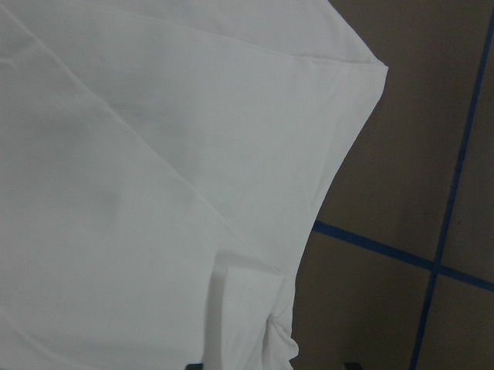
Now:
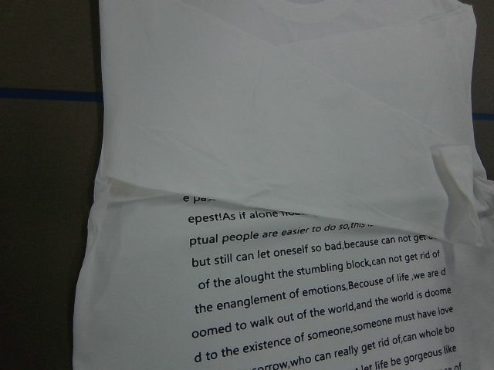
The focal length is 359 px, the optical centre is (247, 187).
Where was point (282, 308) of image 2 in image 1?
out of view
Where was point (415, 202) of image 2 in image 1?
[135, 347]
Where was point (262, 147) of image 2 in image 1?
out of view
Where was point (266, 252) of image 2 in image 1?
out of view
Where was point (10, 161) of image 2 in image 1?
out of view
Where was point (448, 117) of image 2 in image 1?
[270, 218]
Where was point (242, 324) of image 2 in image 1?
out of view
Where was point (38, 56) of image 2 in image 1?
out of view
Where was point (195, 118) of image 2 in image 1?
out of view
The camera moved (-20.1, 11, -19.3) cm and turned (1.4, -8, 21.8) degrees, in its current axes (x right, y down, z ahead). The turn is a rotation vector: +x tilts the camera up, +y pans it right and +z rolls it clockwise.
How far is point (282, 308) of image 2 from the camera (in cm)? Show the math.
In image 1: out of view, so can't triangulate
Depth by eye ≈ 37.7 cm
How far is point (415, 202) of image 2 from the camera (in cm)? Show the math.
In image 1: (135, 347)
Lens distortion: small
With the camera's turn undone = (135, 347) rotated by (-1.4, 8, -21.8) degrees = (253, 375)
Shift in y = 375 − 202 = 173 px
Pixels from centre = 375 − 187 = 188 px
Depth = (focal length × move down − pixels from centre × move ahead) ÷ shift = (359 × 11 − 188 × (-19.3)) ÷ 173 = (3949 − (-3628.4)) ÷ 173 = 7577.4 ÷ 173 = 43.8 cm
